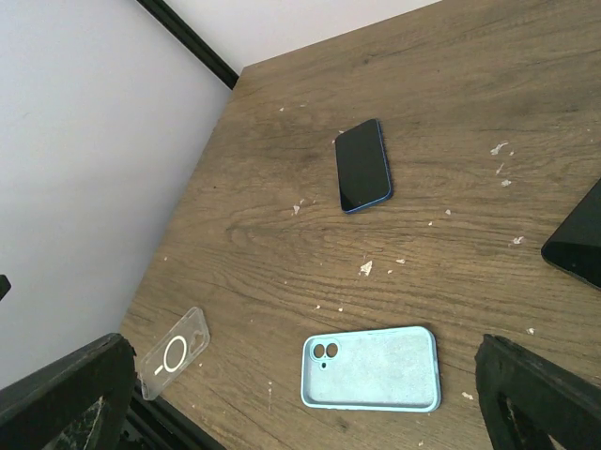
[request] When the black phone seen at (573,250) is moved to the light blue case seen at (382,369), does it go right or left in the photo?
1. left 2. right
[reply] 1. left
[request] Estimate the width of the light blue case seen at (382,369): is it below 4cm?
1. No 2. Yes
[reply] 1. No
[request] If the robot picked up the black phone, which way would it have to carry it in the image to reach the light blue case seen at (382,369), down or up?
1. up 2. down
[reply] 2. down
